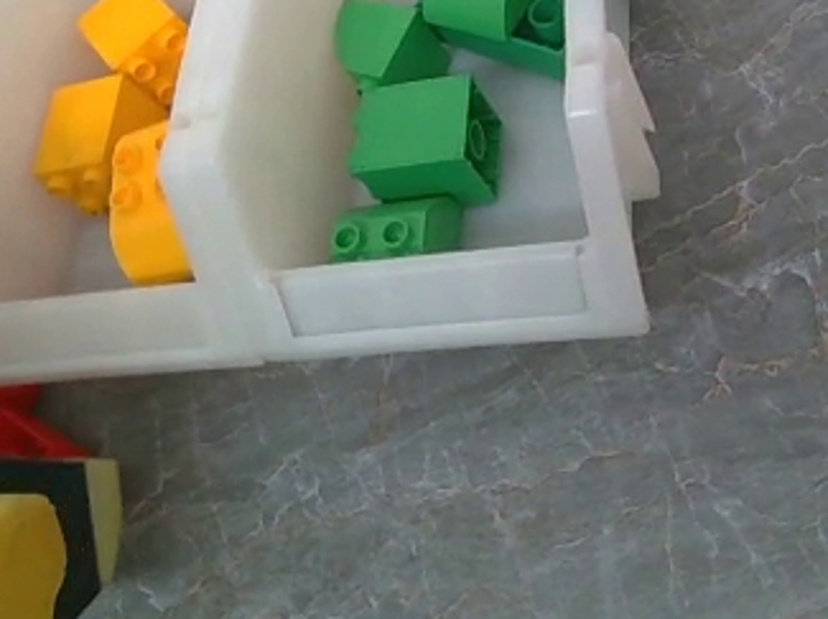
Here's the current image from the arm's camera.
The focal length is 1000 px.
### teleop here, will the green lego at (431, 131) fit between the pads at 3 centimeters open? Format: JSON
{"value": false}

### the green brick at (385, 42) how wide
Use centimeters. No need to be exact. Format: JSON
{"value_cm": 3}

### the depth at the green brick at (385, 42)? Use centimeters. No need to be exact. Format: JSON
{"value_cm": 34}

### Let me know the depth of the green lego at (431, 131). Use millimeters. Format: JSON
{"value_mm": 312}

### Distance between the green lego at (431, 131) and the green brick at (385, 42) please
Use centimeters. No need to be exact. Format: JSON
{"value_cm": 4}

